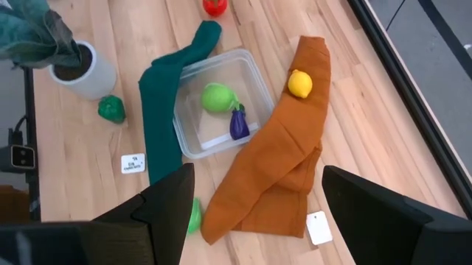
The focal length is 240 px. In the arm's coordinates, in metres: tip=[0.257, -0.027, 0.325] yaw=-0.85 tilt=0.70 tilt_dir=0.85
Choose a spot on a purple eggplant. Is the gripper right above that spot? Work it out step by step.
Purple eggplant: pixel (238, 125)
Going straight down, the gripper lands at: (259, 206)
Offset right in the picture: about -0.033 m
Offset up in the picture: about 0.140 m
Picture right, in the arm's axes = (cos(yaw), sin(yaw)) = (cos(-0.85), sin(-0.85)) = (0.660, -0.751)
Picture up, in the arm's axes = (-sin(yaw), cos(yaw)) = (0.751, 0.660)
Move = offset right * picture right + offset up * picture up = -0.033 * (0.660, -0.751) + 0.140 * (0.751, 0.660) = (0.083, 0.117) m
New position = tip + move = (0.257, -0.027) + (0.083, 0.117) = (0.340, 0.090) m
Distance to move = sqrt(0.083^2 + 0.117^2) = 0.143 m
Lined up (within 0.02 m)? 0.143 >= 0.02, so no
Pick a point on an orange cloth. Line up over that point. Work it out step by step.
Orange cloth: pixel (258, 203)
Going straight down, the gripper lands at: (259, 206)
Offset right in the picture: about -0.002 m
Offset up in the picture: about 0.004 m
Picture right, in the arm's axes = (cos(yaw), sin(yaw)) = (cos(-0.85), sin(-0.85)) = (0.660, -0.751)
Picture up, in the arm's axes = (-sin(yaw), cos(yaw)) = (0.751, 0.660)
Move = offset right * picture right + offset up * picture up = -0.002 * (0.660, -0.751) + 0.004 * (0.751, 0.660) = (0.002, 0.004) m
New position = tip + move = (0.257, -0.027) + (0.002, 0.004) = (0.259, -0.023) m
Distance to move = sqrt(0.002^2 + 0.004^2) = 0.004 m
Lined up before moving (within 0.02 m)? 0.004 < 0.02, so yes
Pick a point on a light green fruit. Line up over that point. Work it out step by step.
Light green fruit: pixel (220, 101)
Going straight down, the gripper lands at: (259, 206)
Offset right in the picture: about -0.066 m
Offset up in the picture: about 0.181 m
Picture right, in the arm's axes = (cos(yaw), sin(yaw)) = (cos(-0.85), sin(-0.85)) = (0.660, -0.751)
Picture up, in the arm's axes = (-sin(yaw), cos(yaw)) = (0.751, 0.660)
Move = offset right * picture right + offset up * picture up = -0.066 * (0.660, -0.751) + 0.181 * (0.751, 0.660) = (0.092, 0.169) m
New position = tip + move = (0.257, -0.027) + (0.092, 0.169) = (0.349, 0.142) m
Distance to move = sqrt(0.092^2 + 0.169^2) = 0.192 m
Lined up before moving (within 0.02 m)? 0.192 >= 0.02, so no
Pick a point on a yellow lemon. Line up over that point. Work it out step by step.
Yellow lemon: pixel (300, 84)
Going straight down, the gripper lands at: (259, 206)
Offset right in the picture: about 0.083 m
Offset up in the picture: about 0.216 m
Picture right, in the arm's axes = (cos(yaw), sin(yaw)) = (cos(-0.85), sin(-0.85)) = (0.660, -0.751)
Picture up, in the arm's axes = (-sin(yaw), cos(yaw)) = (0.751, 0.660)
Move = offset right * picture right + offset up * picture up = 0.083 * (0.660, -0.751) + 0.216 * (0.751, 0.660) = (0.217, 0.080) m
New position = tip + move = (0.257, -0.027) + (0.217, 0.080) = (0.474, 0.053) m
Distance to move = sqrt(0.217^2 + 0.080^2) = 0.231 m
Lined up before moving (within 0.02 m)? 0.231 >= 0.02, so no
